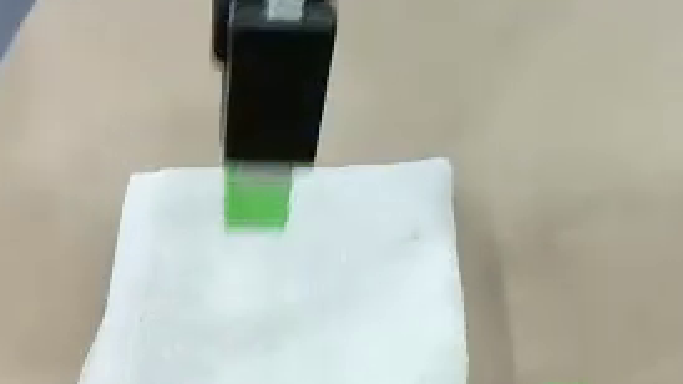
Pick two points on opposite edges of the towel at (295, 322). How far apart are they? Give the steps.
Actual span ≈ 18.3 cm
Opposite edges: (98, 330), (462, 316)
Span in the image = √((462 − 98)² + (330 − 316)²) = 364 px
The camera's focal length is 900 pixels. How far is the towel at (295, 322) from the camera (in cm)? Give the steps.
Distance = focal length × actual span / span in the image = 900 × 18.3 / 364 = 45.2 cm
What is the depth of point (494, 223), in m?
0.48
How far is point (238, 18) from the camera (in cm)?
23.9
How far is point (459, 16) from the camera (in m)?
0.64
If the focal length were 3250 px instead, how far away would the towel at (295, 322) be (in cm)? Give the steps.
Distance = focal length × actual span / span in the image = 3250 × 18.3 / 364 = 163.4 cm
